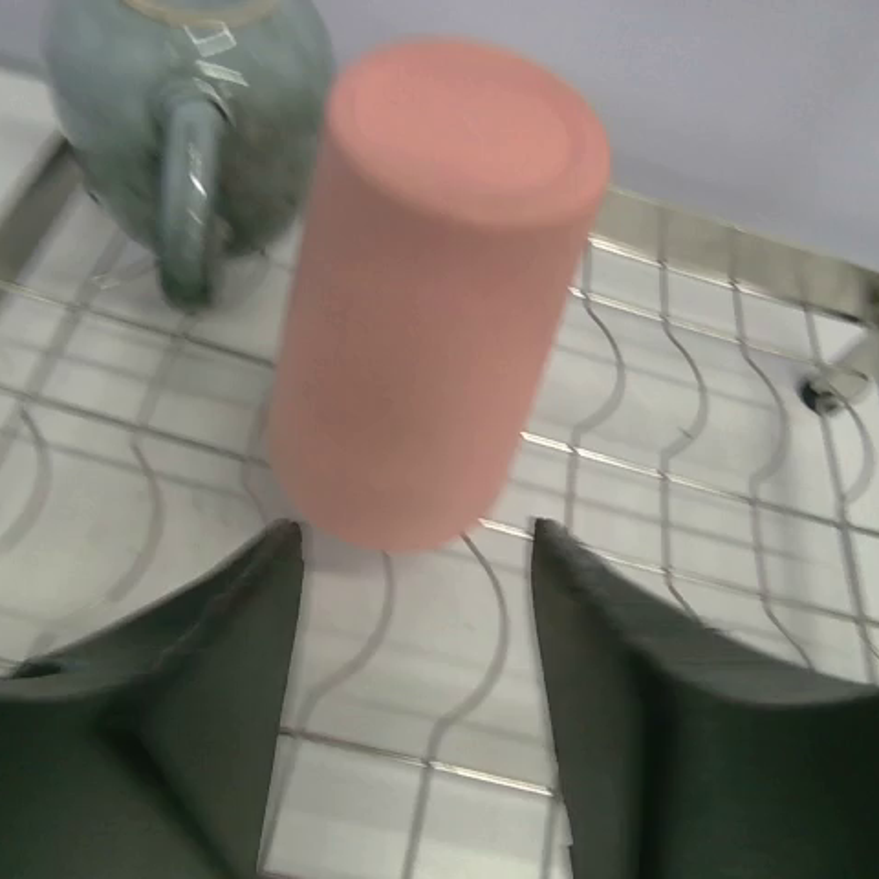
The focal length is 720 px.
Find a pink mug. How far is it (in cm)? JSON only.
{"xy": [466, 163], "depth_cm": 14.2}
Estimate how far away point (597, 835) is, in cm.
9.6
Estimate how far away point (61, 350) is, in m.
0.298
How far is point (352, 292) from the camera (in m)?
0.159
